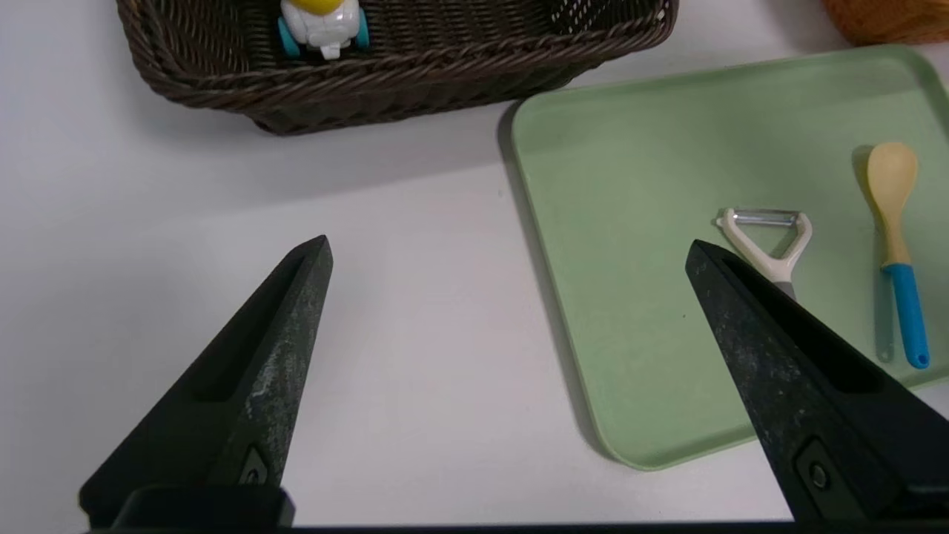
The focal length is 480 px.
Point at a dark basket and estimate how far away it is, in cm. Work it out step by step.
Position in the image: (463, 53)
Opposite edges: (136, 67), (594, 67)
Apparent size = 594 − 136 = 458 px
Real size ≈ 26.4 cm
Distance = focal length × real size / apparent size = 480 × 26.4 / 458 = 27.7 cm
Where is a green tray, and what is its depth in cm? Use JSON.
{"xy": [654, 153], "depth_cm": 36.6}
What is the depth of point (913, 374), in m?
0.34
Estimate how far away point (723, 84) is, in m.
0.39
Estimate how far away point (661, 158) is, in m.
0.36
